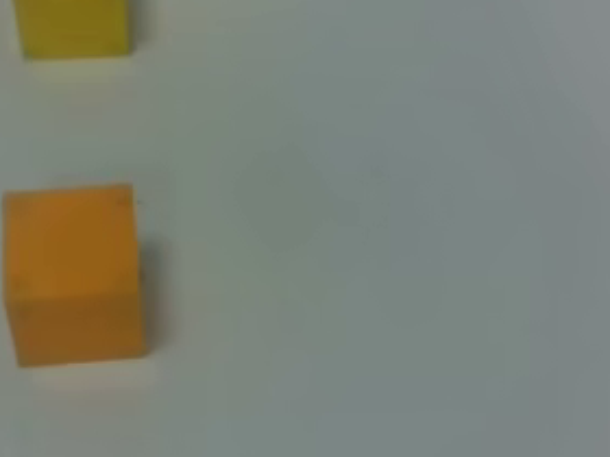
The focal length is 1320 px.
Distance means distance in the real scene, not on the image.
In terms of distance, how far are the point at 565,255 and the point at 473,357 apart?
0.181 feet

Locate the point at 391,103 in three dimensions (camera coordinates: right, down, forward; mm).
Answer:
(32, -46, 494)

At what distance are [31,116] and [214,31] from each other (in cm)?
8.1

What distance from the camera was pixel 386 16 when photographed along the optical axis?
524 mm

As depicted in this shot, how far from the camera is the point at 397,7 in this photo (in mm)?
528

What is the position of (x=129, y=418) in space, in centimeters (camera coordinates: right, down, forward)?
(-5.3, 5.8, 40.0)

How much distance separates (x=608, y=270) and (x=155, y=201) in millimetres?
154

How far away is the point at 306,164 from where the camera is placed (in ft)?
1.548

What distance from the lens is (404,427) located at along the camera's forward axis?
15.99 inches

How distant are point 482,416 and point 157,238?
122 millimetres

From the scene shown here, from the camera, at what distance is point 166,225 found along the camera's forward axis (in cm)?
44.9

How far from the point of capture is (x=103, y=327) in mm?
395

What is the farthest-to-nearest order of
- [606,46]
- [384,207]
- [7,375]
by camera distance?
1. [606,46]
2. [384,207]
3. [7,375]

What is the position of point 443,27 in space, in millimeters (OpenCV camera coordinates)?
(53, -78, 522)

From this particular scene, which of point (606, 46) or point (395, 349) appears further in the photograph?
point (606, 46)

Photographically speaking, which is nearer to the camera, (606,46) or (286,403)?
(286,403)

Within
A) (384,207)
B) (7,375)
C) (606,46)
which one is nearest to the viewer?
(7,375)

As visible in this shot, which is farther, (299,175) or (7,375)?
(299,175)

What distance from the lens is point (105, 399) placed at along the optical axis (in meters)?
0.404

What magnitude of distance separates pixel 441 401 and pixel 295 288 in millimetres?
61

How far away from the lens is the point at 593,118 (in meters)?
0.496

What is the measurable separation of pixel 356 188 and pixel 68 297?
12.8cm

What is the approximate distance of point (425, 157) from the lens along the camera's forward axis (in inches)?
18.80
